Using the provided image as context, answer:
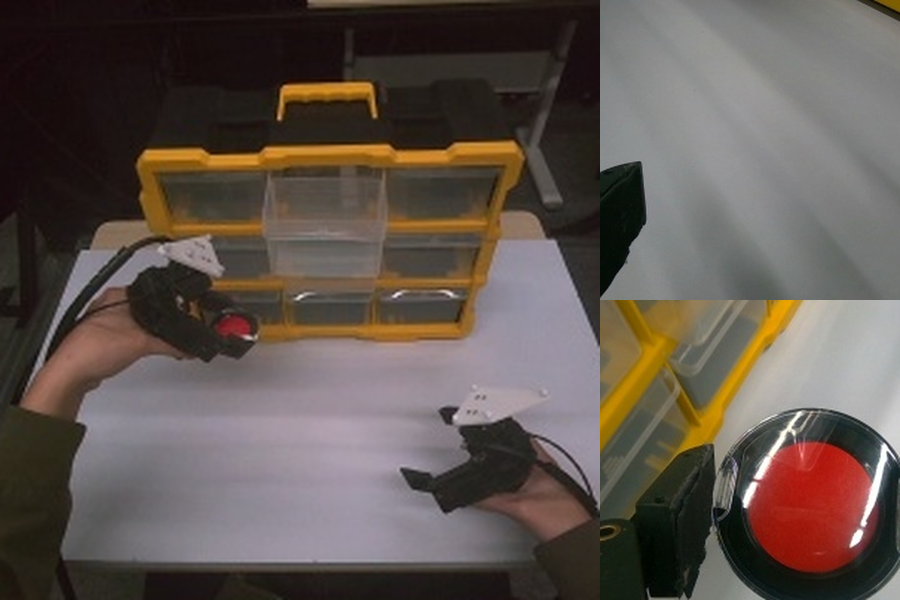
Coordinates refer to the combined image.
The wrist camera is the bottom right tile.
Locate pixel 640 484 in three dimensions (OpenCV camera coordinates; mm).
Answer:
(-72, 23, 225)

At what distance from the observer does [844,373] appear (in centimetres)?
29.5

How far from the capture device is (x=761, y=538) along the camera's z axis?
0.08 metres

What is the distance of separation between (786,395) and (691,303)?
15.8 cm

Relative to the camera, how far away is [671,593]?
0.07 metres

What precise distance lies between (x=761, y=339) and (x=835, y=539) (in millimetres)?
241

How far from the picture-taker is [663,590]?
7.1 cm

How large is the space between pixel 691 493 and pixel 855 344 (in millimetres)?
282

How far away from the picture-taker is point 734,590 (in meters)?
0.24

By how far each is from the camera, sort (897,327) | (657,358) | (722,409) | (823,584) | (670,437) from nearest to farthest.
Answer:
(823,584), (657,358), (670,437), (722,409), (897,327)

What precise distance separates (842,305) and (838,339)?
45 mm

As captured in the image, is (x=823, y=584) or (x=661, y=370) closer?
(x=823, y=584)

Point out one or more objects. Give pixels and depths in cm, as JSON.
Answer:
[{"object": "case", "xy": [811, 508], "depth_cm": 8.1}]

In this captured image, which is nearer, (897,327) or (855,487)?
(855,487)

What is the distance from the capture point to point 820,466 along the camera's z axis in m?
0.08

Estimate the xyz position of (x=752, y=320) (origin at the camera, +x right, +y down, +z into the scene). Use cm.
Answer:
(0.2, -10.8, 26.8)

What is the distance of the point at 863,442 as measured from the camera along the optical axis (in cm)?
8.5

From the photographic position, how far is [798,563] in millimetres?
78
